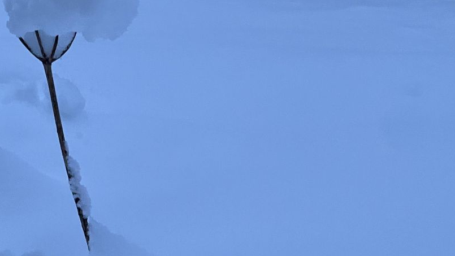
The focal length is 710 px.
Query: How far away does the snow-covered twig seen at (68, 160) sit from the point where this was shot? Use inches. Round it.
Result: I'd say 29 in.
Query: If you measured the snow-covered twig seen at (68, 160) with a tape, what would you get along its longest side? Use inches. Round it.
Result: It's about 9 in long.
Query: distance camera the thin dark plant stem seen at (64, 148)
Use inches. Round it.
Result: 28 in, roughly.
